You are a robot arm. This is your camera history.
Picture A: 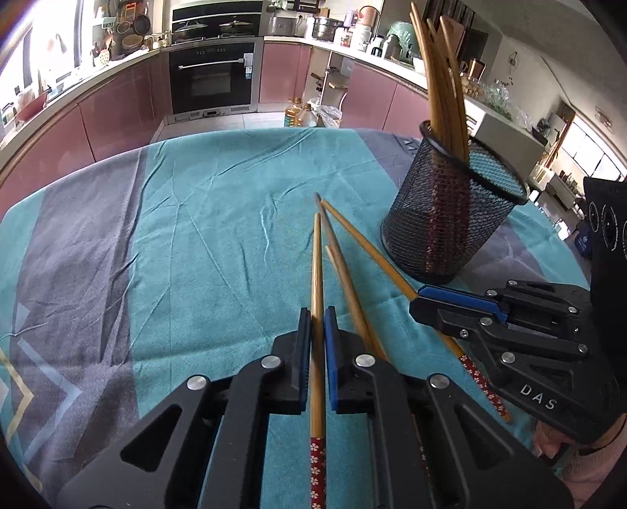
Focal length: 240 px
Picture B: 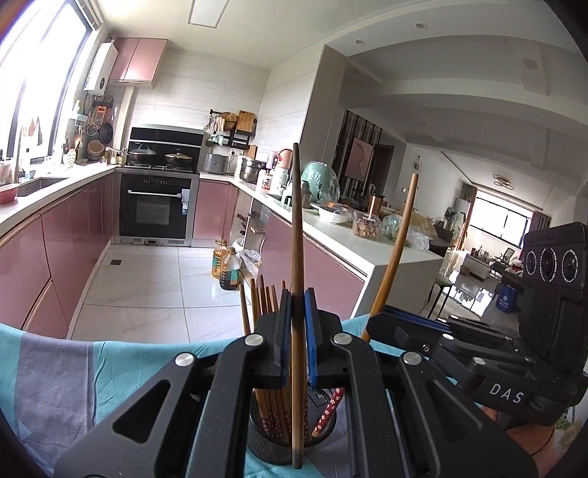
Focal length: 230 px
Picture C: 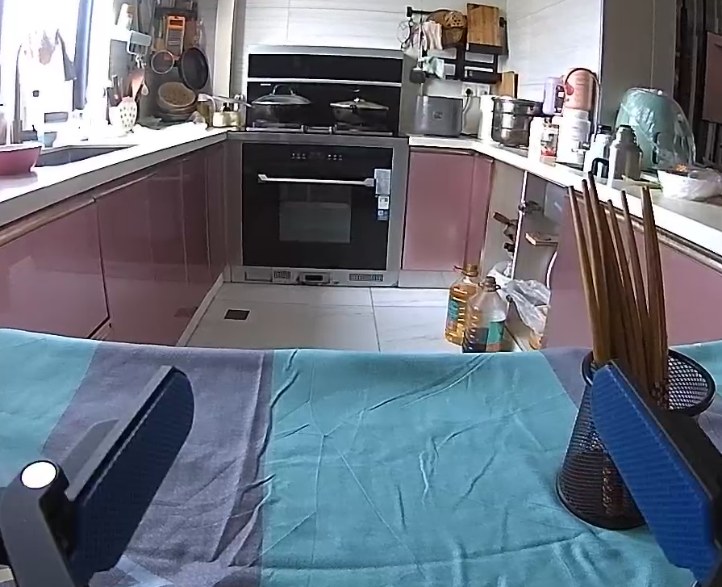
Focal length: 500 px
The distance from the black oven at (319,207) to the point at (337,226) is 138 millimetres.
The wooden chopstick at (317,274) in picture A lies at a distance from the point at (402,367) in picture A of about 81 millimetres.
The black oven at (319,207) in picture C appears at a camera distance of 2473 millimetres.
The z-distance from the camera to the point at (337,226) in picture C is 2516 millimetres.
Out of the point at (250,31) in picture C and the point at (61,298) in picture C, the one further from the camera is the point at (250,31) in picture C.
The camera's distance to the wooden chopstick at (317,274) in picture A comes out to 151 millimetres.
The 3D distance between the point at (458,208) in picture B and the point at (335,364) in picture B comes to 7191 millimetres.
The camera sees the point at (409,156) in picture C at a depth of 2386 millimetres.
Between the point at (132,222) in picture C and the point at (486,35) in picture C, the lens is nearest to the point at (132,222) in picture C.
